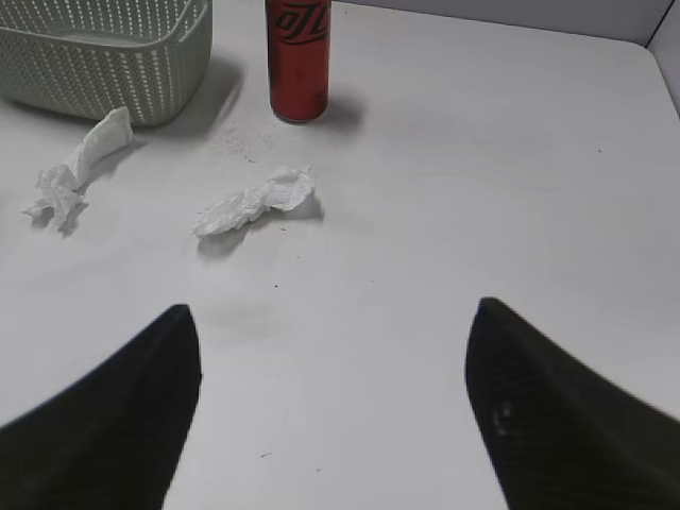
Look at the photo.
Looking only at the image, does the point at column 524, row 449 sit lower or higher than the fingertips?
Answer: Lower.
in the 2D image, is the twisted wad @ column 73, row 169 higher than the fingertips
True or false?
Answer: True.
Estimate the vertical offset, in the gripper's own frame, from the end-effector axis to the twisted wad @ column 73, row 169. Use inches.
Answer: 2.2 inches down.
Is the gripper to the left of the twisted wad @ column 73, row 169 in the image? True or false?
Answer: False.
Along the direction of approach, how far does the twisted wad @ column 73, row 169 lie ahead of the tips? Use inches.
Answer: 12.8 inches.
